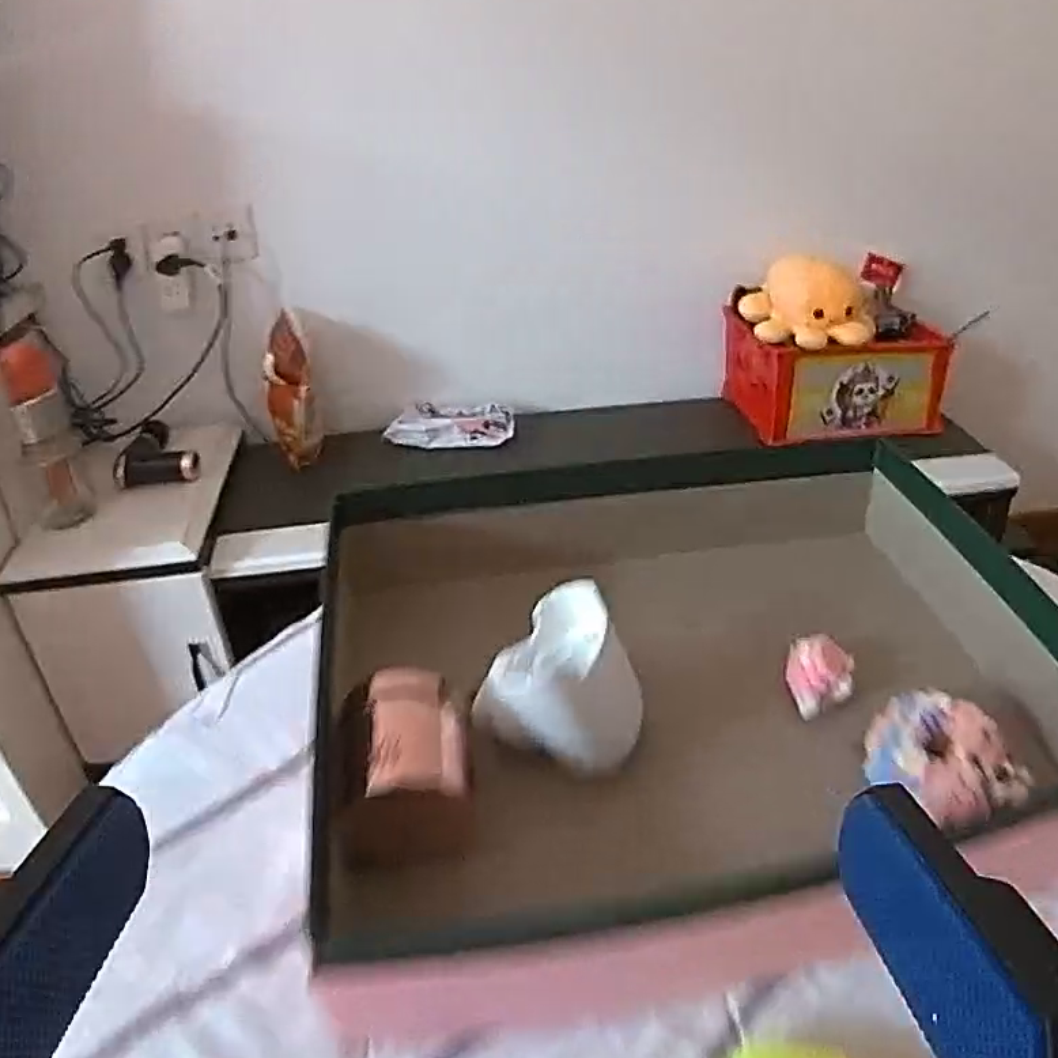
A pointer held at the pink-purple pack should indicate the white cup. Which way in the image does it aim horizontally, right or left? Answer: left
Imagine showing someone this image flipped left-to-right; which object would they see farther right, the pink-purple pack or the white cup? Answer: the white cup
